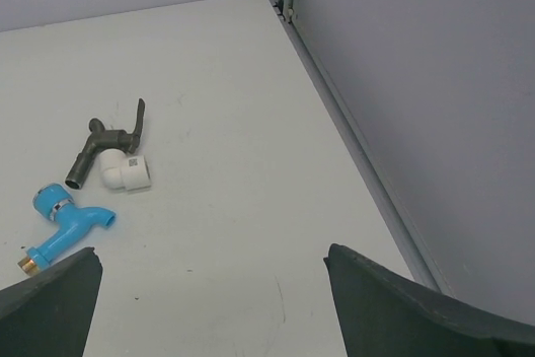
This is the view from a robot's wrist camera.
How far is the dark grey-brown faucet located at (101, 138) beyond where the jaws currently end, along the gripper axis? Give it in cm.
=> 29.9 cm
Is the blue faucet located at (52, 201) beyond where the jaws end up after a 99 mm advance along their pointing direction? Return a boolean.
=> True
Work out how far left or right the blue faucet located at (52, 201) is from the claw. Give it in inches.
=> 7.0 in left
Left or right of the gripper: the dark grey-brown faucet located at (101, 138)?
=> Left
